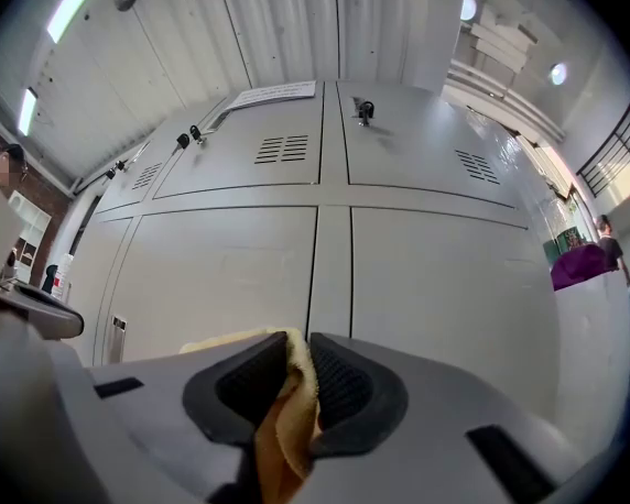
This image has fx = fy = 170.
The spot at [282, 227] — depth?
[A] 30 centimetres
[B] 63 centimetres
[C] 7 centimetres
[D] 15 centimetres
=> D
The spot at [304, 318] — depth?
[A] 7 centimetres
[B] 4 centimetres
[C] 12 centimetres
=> C
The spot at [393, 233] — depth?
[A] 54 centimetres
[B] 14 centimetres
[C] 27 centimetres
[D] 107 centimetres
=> B
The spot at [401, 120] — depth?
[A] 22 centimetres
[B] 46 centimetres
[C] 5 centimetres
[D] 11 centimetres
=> A
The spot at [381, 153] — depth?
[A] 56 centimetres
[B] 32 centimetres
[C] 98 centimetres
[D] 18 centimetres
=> D
